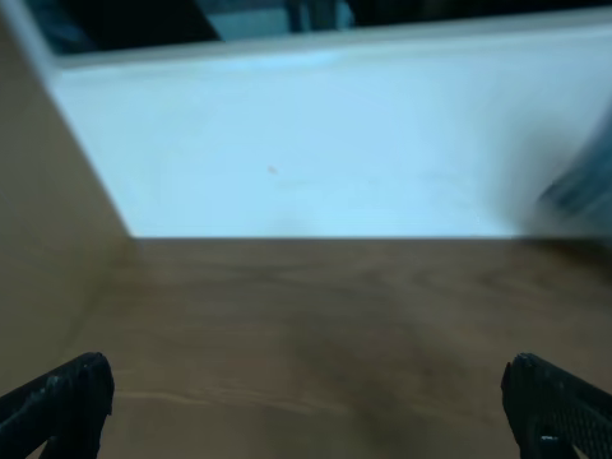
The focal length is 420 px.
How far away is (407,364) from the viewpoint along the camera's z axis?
62.2 cm

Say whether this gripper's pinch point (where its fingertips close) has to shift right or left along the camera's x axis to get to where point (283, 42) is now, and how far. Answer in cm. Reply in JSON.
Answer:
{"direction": "left", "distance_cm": 3.3}

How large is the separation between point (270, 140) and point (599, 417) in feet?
2.222

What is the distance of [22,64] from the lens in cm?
63.8

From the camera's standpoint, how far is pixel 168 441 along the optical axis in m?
0.583

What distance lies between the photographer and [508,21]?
54.1cm

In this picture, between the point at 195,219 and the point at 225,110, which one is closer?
the point at 225,110

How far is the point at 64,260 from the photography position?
2.390ft

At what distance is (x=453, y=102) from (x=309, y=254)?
38.2cm

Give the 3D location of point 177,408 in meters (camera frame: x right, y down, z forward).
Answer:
(-0.192, 0.268, 0.619)

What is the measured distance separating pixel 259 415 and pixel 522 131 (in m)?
0.579

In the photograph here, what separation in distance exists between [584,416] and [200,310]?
0.735 m

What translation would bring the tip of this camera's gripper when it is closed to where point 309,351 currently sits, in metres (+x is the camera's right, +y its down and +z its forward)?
(0.005, 0.160, 0.565)

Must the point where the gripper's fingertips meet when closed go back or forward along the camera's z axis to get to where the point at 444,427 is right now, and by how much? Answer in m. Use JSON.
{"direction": "forward", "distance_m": 0.451}

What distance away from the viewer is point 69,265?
0.742 meters

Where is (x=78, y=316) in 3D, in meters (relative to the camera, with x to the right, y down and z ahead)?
(-0.419, 0.161, 0.761)

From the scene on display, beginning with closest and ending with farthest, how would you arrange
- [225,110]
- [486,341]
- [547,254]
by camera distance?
[486,341] < [225,110] < [547,254]

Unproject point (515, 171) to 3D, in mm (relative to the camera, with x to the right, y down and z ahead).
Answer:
(346, -96, 678)

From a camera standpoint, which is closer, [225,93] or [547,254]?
[225,93]

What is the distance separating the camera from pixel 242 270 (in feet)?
2.674

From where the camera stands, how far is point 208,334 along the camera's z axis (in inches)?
27.98

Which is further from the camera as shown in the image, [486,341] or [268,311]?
[268,311]

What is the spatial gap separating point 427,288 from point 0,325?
2.202 feet

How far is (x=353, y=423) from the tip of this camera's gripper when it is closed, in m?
0.531

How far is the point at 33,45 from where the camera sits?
2.121 feet

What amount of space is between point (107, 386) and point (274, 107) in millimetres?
618

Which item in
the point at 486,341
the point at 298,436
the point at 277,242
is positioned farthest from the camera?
the point at 277,242
